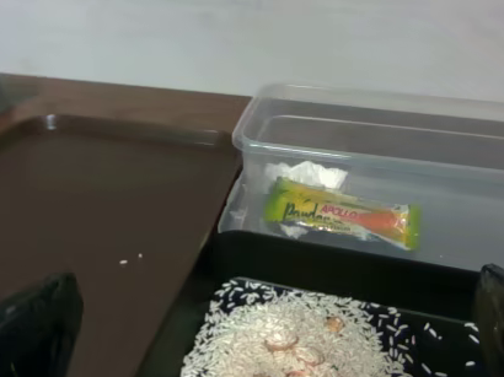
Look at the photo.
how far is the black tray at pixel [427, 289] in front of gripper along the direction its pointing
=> 0.142 meters
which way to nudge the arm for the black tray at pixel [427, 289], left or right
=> right
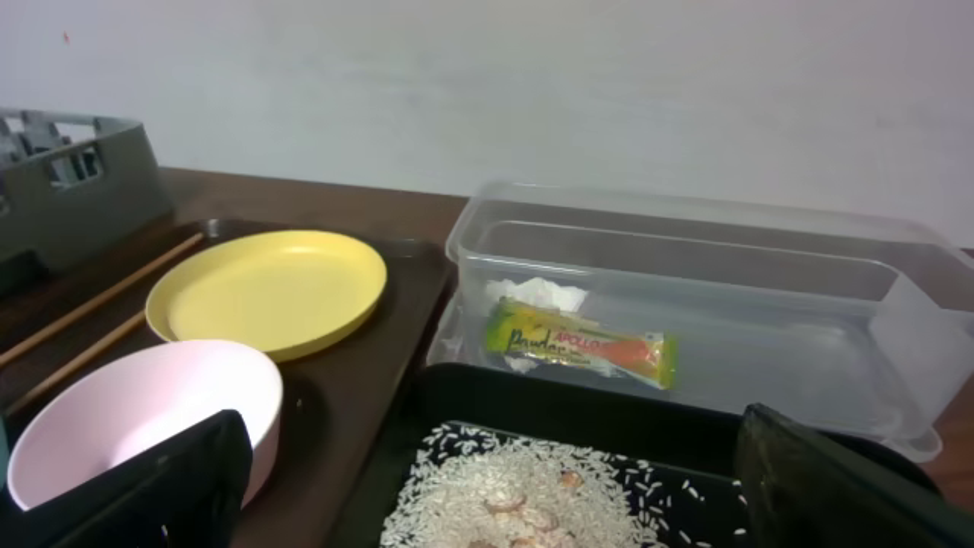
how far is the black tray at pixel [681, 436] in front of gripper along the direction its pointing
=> 0.142 meters
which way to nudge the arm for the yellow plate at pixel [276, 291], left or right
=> left
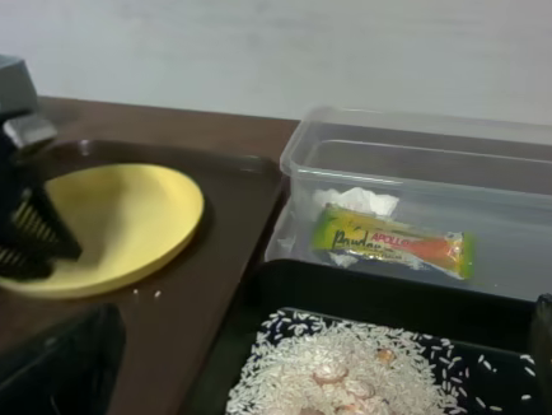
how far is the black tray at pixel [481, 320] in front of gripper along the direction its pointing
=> 0.142 meters
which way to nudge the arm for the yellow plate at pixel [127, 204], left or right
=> left
